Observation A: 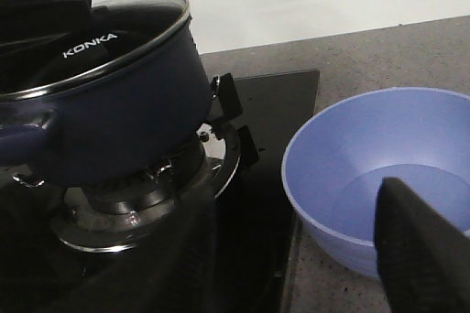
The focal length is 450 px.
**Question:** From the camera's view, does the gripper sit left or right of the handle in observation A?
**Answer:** Right

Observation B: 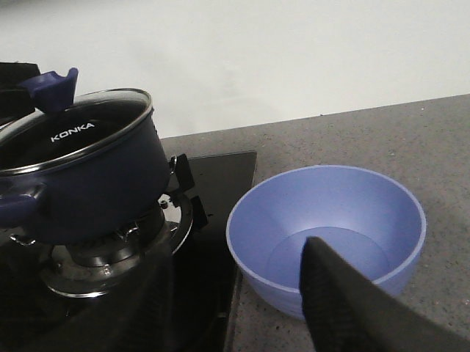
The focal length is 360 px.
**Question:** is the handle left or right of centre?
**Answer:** Left

